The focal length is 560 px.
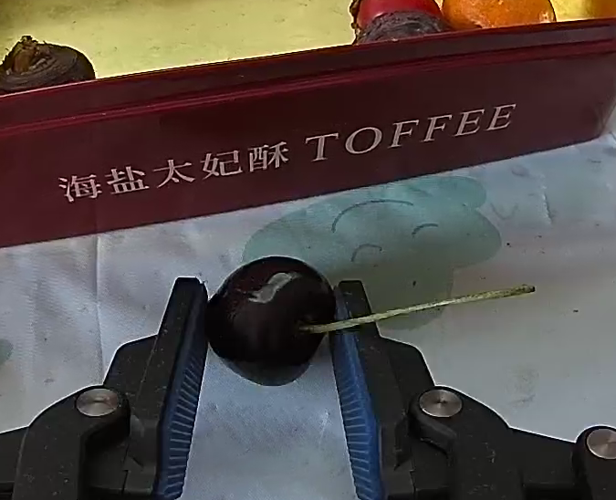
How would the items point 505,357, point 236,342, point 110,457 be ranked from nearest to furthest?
point 110,457 → point 236,342 → point 505,357

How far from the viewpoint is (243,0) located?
0.201 metres

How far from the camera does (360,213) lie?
0.152 m

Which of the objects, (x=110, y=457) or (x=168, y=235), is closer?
(x=110, y=457)

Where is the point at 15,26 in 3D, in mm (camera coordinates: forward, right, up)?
(188, -117, 85)

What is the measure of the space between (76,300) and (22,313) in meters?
0.015

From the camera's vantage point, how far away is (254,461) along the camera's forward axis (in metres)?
0.117

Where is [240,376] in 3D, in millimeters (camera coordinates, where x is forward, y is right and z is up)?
(127, -15, -29)

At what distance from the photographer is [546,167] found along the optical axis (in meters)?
0.164

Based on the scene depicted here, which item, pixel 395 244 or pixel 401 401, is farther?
pixel 395 244

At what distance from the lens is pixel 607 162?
0.546 ft

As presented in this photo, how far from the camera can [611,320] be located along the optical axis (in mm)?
138

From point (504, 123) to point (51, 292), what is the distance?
0.430 feet

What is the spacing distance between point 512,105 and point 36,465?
13.9cm

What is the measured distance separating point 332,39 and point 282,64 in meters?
0.088

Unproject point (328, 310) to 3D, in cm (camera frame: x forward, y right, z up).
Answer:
(11.4, 0.4, -1.2)

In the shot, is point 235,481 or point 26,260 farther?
point 26,260

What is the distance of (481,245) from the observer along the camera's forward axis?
14.9cm

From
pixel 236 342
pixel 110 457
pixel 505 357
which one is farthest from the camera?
pixel 505 357

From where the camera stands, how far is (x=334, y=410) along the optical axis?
12.4 cm

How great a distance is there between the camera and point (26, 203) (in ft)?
0.415

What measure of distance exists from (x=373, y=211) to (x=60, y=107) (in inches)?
3.38
